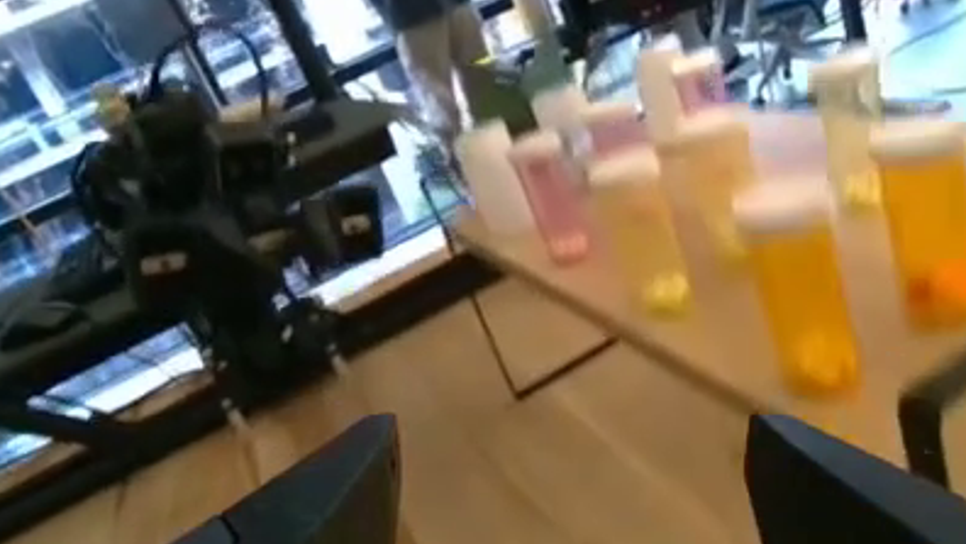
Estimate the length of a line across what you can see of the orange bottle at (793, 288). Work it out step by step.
Actual span ≈ 2.2 cm
Edges: (760, 295), (842, 280)
Apparent span = √((842 − 760)² + (295 − 280)²) = 83 px
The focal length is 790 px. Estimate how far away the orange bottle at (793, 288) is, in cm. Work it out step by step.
Depth = focal length × actual span ÷ apparent span = 790 × 2.2 ÷ 83 = 20.9 cm
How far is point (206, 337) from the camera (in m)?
0.75
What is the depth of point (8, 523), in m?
0.71
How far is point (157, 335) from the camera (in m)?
1.08
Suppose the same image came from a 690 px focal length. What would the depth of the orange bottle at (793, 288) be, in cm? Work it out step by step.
Depth = focal length × actual span ÷ apparent span = 690 × 2.2 ÷ 83 = 18.3 cm
